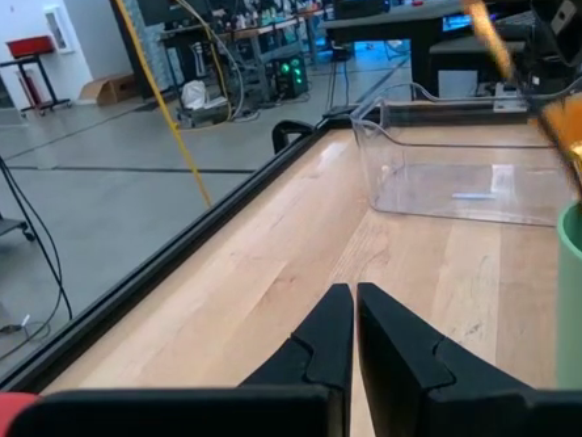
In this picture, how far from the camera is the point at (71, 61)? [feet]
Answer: 19.8
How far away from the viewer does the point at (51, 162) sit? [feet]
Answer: 14.7
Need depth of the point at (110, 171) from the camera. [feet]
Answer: 12.7
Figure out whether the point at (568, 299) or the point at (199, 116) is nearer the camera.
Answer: point at (568, 299)
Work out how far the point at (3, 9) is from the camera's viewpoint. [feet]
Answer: 18.6
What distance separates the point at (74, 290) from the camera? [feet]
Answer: 7.1
